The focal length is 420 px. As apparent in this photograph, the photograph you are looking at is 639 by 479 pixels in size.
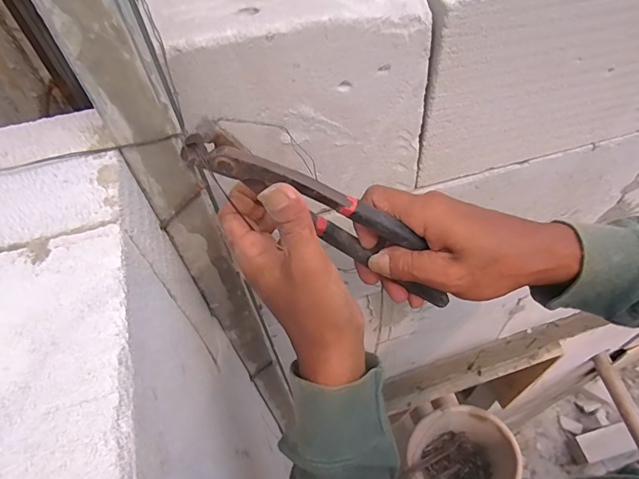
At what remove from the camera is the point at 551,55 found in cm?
37.1

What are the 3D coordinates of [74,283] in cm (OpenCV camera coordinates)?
(-10.7, 1.9, 18.8)

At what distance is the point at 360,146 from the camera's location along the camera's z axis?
1.282ft

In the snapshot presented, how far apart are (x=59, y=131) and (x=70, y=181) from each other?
4.5 centimetres

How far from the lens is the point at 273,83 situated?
32.2cm

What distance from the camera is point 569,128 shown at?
17.86 inches

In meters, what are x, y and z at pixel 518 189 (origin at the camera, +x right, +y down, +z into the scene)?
(0.248, -0.063, 0.510)

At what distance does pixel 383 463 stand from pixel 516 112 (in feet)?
1.139

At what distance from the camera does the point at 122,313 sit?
180 millimetres

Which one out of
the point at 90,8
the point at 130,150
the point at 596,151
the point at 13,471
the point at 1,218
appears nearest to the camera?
the point at 13,471

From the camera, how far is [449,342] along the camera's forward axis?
951mm

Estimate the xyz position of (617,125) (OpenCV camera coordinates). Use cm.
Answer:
(35.1, -13.4, 47.6)

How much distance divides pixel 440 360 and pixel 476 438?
0.419 metres

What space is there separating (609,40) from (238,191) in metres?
0.367

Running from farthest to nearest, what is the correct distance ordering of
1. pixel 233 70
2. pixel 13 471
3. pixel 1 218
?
pixel 233 70
pixel 1 218
pixel 13 471

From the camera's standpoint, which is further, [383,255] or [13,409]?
[383,255]

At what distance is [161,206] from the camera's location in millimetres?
281

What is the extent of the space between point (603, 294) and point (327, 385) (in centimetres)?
18.5

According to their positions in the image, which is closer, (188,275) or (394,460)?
(394,460)

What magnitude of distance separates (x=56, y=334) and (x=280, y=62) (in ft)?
0.762

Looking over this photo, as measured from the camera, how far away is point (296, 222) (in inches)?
9.27

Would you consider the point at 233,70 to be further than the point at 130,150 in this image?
Yes

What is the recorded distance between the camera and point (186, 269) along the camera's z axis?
33.5 centimetres
